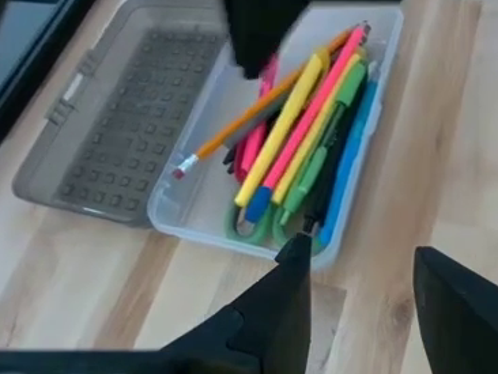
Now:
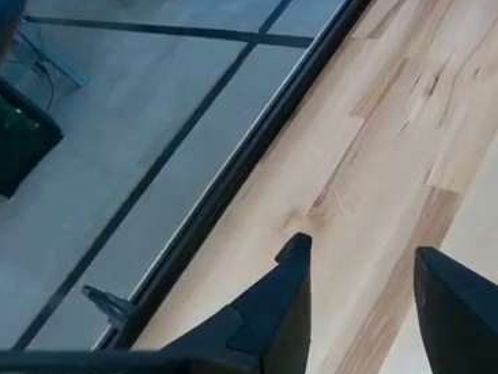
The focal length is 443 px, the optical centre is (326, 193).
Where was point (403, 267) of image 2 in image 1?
[159, 231]
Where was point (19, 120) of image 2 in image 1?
out of view
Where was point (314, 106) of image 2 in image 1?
[70, 67]
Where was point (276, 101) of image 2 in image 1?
[22, 64]
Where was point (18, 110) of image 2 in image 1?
out of view
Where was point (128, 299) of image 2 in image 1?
out of view
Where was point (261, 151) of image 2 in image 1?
[9, 124]
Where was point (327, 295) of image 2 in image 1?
[81, 275]
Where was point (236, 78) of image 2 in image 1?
hidden
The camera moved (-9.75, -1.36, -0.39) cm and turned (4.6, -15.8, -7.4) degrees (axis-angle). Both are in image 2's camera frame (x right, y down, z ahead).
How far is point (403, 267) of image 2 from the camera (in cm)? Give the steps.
In image 1: (159, 231)
Lens distortion: small
Without the rotation = (159, 231) rotated by (-4.6, 15.8, 7.4) degrees = (282, 251)
Shift in x = 282 − 403 = -121 px
Pixels from centre = 282 − 326 = -44 px
Depth = (focal length × move right − pixels from centre × move ahead) ÷ shift = (443 × (-9.75) − (-44) × (-0.39)) ÷ (-121) = (-4319.25 − 17.16) ÷ (-121) = -4336.41 ÷ (-121) = 35.8 cm
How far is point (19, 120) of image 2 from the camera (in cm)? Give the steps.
In image 1: out of view, so can't triangulate
Depth by eye ≈ 228.9 cm
